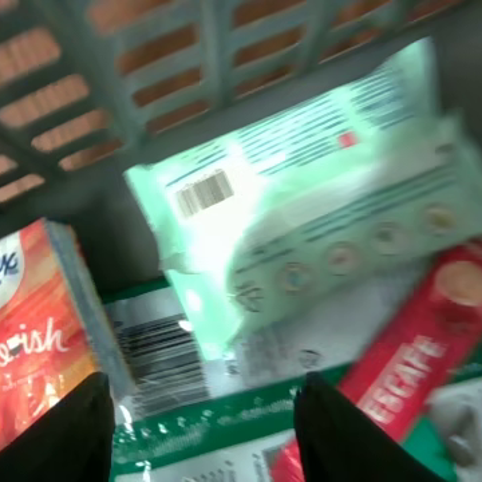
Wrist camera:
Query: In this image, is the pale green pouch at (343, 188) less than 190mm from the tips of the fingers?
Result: yes
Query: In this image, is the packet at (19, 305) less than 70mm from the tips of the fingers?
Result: no
